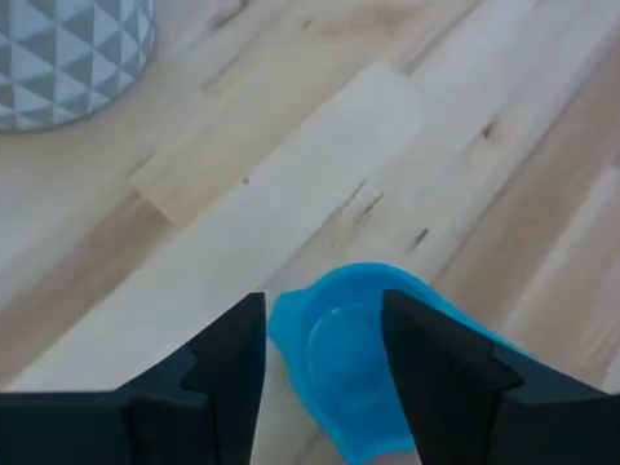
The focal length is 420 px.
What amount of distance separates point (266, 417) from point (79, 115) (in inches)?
6.38

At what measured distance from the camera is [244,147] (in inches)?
8.45

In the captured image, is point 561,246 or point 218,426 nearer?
point 218,426

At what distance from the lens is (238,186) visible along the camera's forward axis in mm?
204

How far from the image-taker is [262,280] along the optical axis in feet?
0.61

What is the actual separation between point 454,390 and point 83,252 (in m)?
0.17

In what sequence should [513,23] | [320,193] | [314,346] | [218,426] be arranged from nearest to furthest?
[218,426] → [314,346] → [320,193] → [513,23]

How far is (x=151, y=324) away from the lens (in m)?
0.17

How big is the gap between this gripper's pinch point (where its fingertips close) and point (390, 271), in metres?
0.05

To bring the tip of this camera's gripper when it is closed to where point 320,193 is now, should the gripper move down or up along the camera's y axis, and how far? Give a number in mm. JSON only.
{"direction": "up", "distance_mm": 39}

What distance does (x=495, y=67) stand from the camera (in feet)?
0.85

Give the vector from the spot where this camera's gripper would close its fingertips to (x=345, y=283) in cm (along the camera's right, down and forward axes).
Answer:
(1.0, -0.1, 4.4)

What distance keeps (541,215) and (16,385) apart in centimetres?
24.9

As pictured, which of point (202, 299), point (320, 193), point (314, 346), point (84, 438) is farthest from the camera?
point (320, 193)

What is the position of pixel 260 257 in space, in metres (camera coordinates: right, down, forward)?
(-0.023, 0.011, 0.190)

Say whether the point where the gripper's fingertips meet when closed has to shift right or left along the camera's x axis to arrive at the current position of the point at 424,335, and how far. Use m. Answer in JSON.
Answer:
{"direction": "right", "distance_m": 0.019}

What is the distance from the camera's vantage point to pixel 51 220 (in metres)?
0.18

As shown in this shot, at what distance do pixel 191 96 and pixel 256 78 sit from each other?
3.8 centimetres

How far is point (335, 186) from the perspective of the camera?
0.21 meters

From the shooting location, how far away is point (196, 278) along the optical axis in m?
0.18

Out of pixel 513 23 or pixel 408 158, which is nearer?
pixel 408 158

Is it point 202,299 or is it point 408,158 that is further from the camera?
point 408,158

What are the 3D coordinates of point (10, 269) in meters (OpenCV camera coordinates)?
(-0.131, 0.016, 0.173)

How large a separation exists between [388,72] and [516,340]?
6.29 inches

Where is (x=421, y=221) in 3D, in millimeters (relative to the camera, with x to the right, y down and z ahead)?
(54, -5, 207)

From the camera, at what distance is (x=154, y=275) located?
18.0cm

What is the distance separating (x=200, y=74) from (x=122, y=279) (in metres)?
0.12
